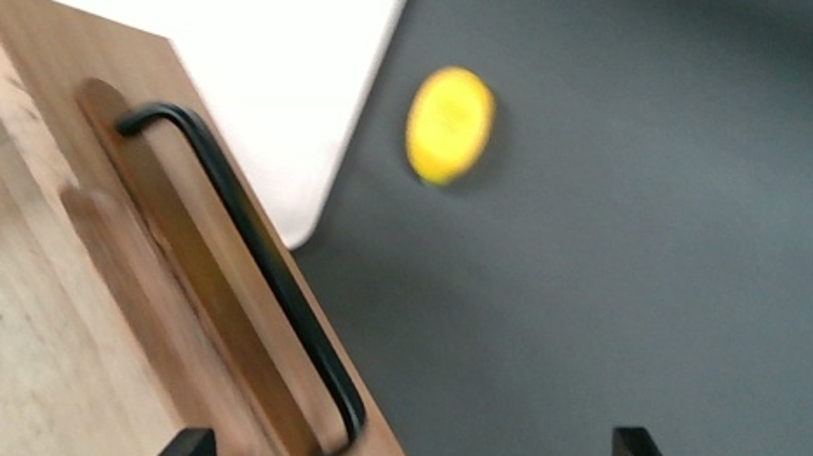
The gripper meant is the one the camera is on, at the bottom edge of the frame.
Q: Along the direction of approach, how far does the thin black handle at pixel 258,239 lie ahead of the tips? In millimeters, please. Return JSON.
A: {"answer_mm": 52}
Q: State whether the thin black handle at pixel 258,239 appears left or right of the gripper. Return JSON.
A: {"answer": "left"}
